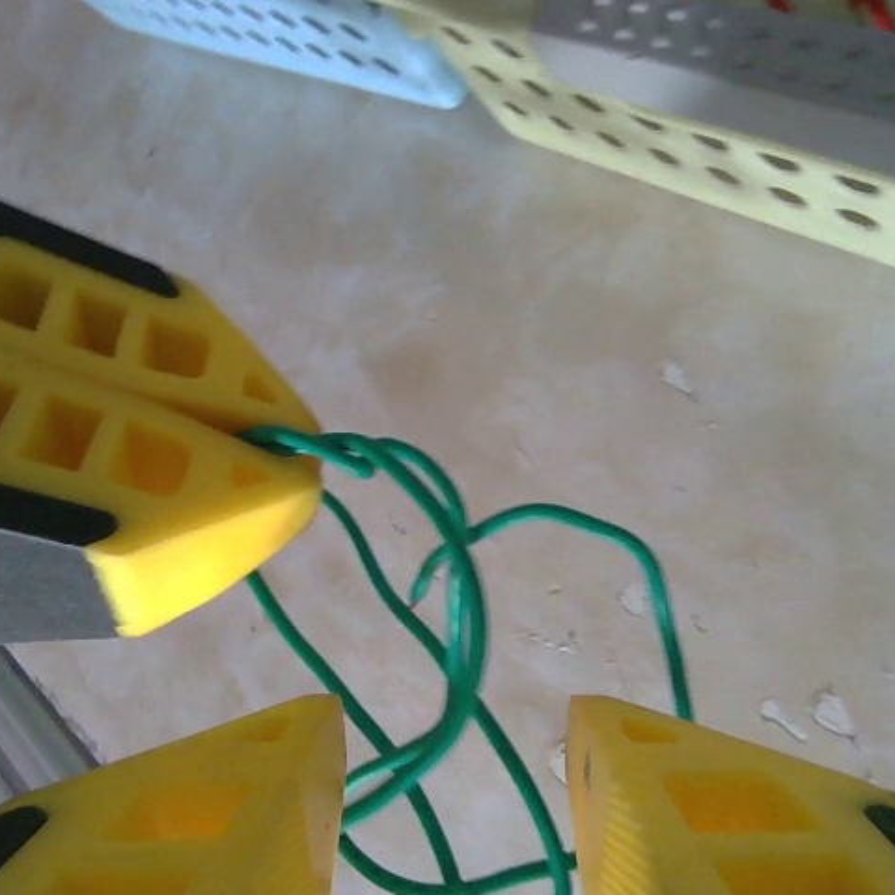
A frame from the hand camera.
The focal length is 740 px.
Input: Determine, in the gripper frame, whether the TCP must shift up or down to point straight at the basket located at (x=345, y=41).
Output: Go up.
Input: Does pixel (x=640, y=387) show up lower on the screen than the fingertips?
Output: No.
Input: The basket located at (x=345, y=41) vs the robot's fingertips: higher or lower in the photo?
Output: The basket located at (x=345, y=41) is higher in the photo.
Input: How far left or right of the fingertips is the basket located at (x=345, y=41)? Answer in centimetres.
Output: Close to 3.0 cm to the left.
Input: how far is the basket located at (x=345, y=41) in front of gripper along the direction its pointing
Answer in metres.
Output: 0.169 m along the approach axis.
